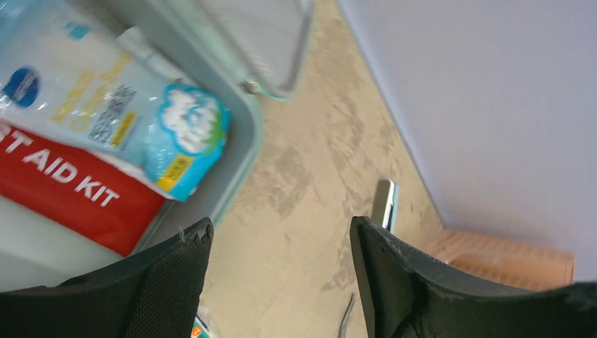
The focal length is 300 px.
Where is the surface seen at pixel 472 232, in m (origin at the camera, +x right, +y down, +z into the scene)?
(0.459, 0.163, 0.816)

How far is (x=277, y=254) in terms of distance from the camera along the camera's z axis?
401 mm

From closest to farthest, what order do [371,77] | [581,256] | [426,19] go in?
[426,19] → [371,77] → [581,256]

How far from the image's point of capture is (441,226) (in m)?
0.82

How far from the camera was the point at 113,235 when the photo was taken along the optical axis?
24.0 cm

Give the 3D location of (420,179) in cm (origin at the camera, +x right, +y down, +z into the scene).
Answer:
(27.4, 1.7, 70.2)

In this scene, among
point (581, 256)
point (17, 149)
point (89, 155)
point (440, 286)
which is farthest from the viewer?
point (581, 256)

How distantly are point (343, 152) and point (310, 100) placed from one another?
10.8 cm

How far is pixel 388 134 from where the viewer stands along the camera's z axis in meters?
0.58

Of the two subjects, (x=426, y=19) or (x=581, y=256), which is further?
(x=581, y=256)

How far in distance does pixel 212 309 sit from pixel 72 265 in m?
0.15

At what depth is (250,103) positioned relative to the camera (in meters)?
0.26

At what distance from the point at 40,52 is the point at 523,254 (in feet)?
2.90

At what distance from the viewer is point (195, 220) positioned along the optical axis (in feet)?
0.81

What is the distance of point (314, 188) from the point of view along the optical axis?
44.4cm

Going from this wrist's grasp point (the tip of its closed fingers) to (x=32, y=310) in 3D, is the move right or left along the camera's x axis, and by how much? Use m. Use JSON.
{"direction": "left", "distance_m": 0.035}

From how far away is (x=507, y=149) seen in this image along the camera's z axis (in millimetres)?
549

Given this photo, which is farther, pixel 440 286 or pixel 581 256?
pixel 581 256

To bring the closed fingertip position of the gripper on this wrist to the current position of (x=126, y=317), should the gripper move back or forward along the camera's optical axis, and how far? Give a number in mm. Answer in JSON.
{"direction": "back", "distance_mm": 75}

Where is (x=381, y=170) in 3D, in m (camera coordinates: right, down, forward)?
(0.151, -0.004, 0.578)

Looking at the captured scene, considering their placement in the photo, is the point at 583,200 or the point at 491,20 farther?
the point at 583,200

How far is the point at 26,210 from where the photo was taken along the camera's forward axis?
213 mm

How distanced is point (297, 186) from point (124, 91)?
25.0 centimetres

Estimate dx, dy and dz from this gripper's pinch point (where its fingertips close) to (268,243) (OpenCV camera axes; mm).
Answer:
(-36, 68, 241)

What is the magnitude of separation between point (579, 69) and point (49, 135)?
0.57 m

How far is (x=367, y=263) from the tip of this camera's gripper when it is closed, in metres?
0.04

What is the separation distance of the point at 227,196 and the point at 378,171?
382 millimetres
